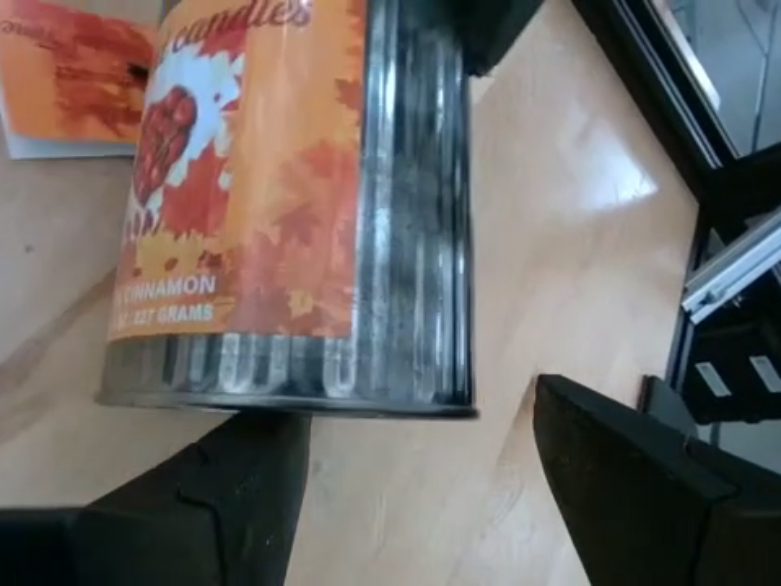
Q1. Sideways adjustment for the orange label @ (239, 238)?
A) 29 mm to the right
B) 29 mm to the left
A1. B

